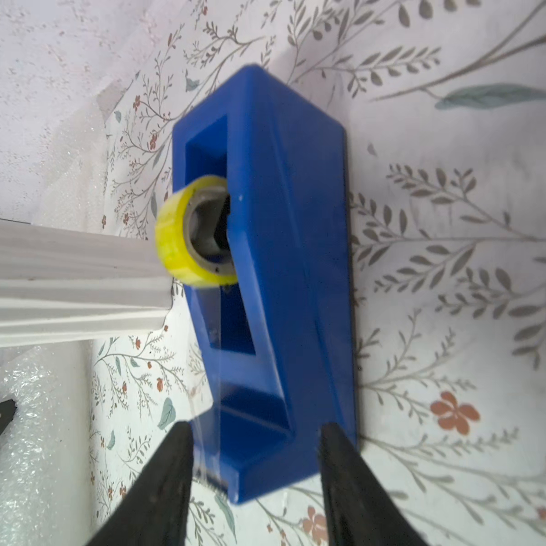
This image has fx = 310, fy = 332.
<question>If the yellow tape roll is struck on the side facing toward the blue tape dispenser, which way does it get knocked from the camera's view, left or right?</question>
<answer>Left.</answer>
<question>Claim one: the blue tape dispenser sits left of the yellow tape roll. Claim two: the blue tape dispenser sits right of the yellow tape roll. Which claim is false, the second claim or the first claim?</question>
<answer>The first claim.</answer>
